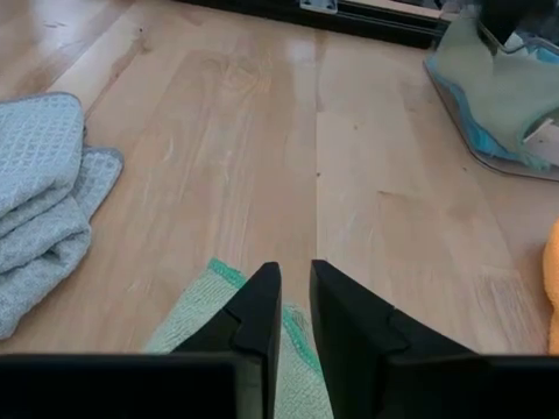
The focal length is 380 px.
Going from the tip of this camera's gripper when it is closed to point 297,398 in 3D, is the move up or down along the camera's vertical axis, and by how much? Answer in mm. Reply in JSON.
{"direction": "down", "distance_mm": 69}

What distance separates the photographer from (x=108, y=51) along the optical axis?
1.213 ft

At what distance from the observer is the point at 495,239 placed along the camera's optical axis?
0.280 meters

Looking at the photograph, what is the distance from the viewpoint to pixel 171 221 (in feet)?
0.770

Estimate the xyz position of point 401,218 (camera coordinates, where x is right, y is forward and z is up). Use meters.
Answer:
(0.087, 0.277, -0.006)

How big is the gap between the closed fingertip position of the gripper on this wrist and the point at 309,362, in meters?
0.097

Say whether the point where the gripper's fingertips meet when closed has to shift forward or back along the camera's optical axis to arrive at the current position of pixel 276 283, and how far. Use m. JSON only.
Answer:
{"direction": "back", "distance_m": 0.021}

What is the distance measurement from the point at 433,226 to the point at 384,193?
0.042 m

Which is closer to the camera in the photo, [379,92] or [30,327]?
[30,327]

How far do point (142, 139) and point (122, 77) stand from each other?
0.098 meters

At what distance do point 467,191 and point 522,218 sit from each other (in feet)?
0.144

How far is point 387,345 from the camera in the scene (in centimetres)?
6.1

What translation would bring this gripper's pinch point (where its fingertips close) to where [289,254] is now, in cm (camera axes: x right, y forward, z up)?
(0.2, 12.5, -0.8)

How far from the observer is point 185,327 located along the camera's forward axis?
188 millimetres

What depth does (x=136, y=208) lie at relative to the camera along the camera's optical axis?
0.776 ft

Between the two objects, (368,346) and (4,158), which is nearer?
(368,346)

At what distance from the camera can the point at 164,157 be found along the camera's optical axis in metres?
0.275

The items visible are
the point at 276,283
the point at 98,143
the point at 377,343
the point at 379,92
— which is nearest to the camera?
the point at 377,343

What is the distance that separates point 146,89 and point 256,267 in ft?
0.693

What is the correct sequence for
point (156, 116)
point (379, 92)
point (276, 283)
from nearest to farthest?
point (276, 283) < point (156, 116) < point (379, 92)

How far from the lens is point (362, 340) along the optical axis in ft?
0.218

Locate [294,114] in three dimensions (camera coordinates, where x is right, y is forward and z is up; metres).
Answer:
(0.013, 0.348, 0.087)

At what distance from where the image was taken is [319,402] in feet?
0.577

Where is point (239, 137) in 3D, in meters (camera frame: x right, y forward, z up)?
(-0.033, 0.309, 0.059)

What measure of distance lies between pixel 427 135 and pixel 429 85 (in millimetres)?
112

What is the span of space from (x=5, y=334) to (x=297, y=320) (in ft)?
0.458
